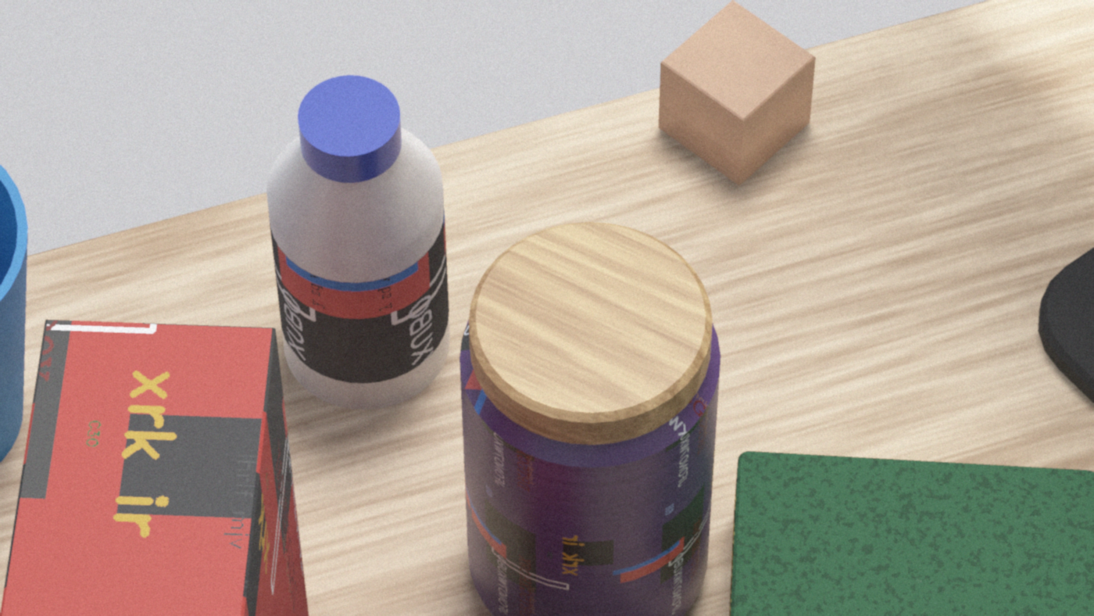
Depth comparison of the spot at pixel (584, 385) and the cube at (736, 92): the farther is the cube at (736, 92).
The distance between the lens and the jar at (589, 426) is 38 in.
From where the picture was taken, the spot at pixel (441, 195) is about 42 in away.
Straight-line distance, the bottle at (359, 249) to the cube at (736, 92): 6 in.
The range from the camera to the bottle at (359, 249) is 42 in.
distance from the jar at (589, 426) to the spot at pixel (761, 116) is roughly 8 in
